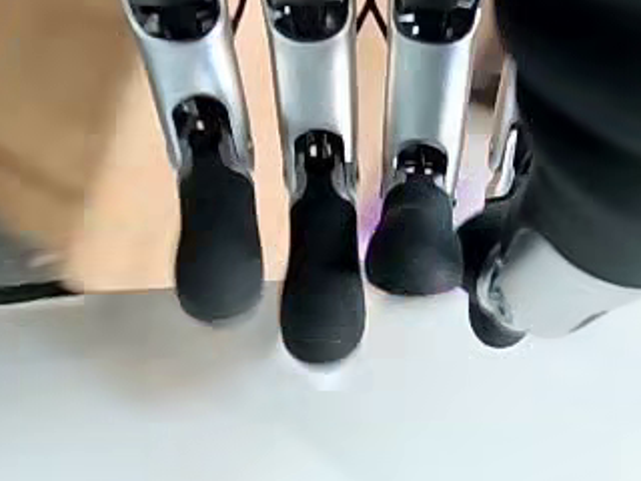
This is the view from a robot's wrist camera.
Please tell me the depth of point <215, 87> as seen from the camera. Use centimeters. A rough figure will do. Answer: 13 centimeters
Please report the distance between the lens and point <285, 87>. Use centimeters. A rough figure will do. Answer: 14 centimeters
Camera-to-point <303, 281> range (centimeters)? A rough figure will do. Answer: 13 centimeters
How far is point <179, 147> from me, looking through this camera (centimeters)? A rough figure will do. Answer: 13 centimeters
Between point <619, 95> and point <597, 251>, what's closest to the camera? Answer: point <619, 95>
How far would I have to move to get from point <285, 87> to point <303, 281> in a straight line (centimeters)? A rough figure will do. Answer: 4 centimeters
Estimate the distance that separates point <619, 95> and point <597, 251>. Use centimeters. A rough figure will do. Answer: 3 centimeters
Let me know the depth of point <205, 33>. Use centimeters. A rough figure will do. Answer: 13 centimeters
